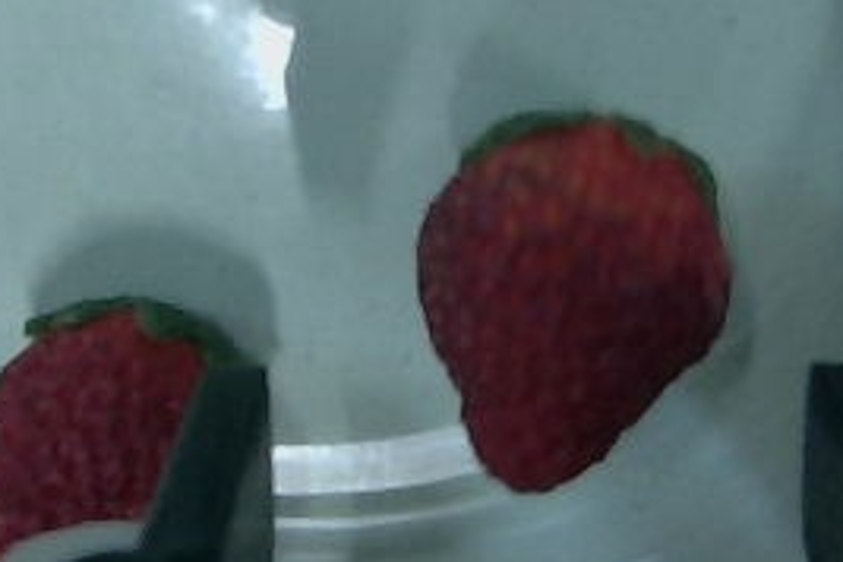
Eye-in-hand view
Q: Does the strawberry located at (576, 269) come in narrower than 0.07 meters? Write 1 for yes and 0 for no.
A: 1
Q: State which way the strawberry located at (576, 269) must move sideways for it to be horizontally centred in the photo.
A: left
